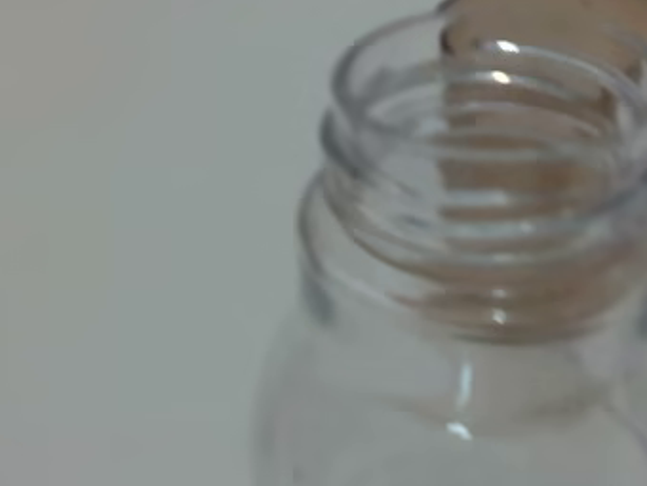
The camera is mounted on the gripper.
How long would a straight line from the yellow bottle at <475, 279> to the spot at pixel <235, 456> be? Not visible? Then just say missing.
missing

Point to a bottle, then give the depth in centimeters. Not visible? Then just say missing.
<484, 431>, 30.9 cm

